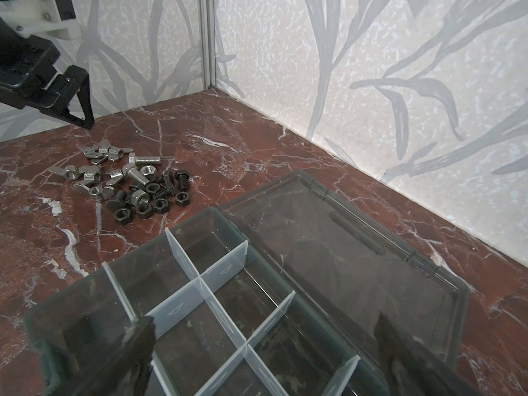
Say the silver nut at pixel column 147, row 169 is blown leftward. Does it drift toward the edge or the middle of the image?
the edge
Pulling a blind down over this picture from the top, which disappears first: the translucent divider at pixel column 338, row 382 or the silver nut at pixel column 147, row 169?
the silver nut
Turning the picture a quarter turn clockwise, is the translucent divider at pixel column 338, row 382 then above or below the silver nut at pixel column 147, row 169?
below
Suppose a radar at the camera lens pinged once. Would the echo off the translucent divider at pixel column 338, row 382 arrive after the echo off the silver nut at pixel column 147, row 169?
no
With only the camera's flash as light, would the translucent divider at pixel column 338, row 382 receive more flash light than the silver nut at pixel column 147, row 169?
yes
If pixel rows were numbered from the bottom of the photo upward, which of the translucent divider at pixel column 338, row 382 or the silver nut at pixel column 147, row 169 would sit on a lower-numbered row?
the translucent divider
